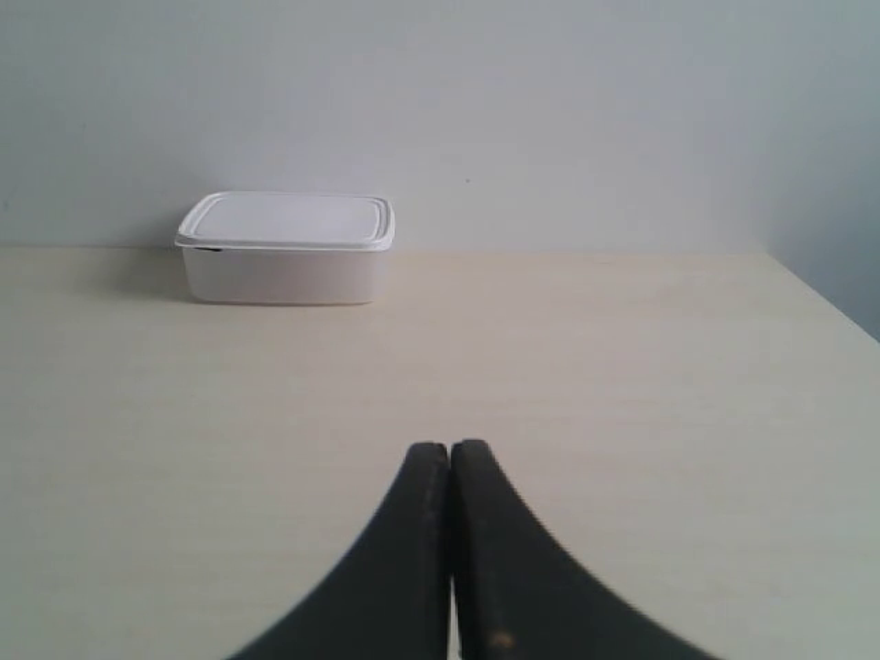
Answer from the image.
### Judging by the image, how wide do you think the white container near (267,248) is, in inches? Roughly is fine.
7 inches

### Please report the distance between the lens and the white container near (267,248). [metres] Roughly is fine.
0.58 metres

